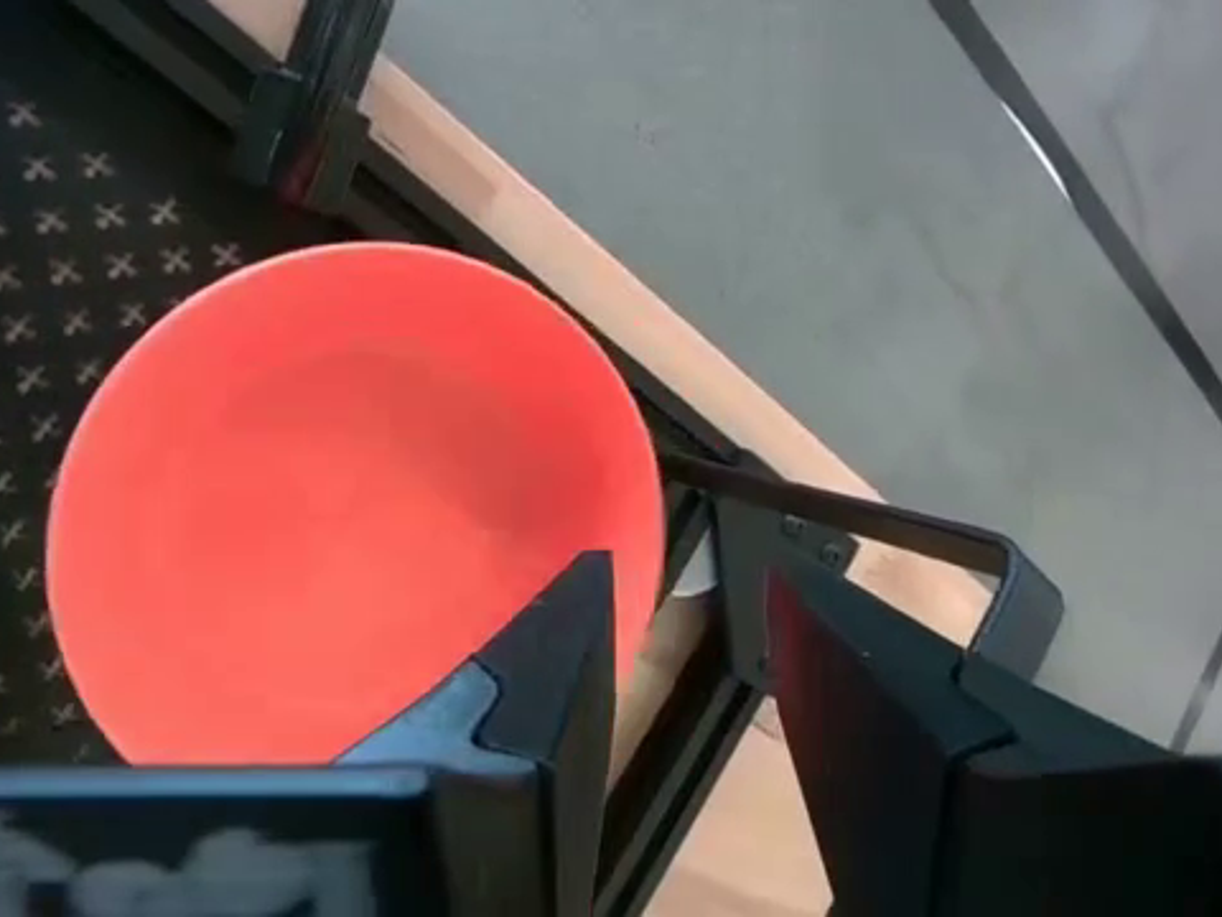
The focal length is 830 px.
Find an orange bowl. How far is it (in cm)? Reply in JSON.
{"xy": [360, 449], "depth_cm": 18.4}
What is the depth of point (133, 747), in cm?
15.3
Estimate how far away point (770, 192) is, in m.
1.291
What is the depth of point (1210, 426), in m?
1.965
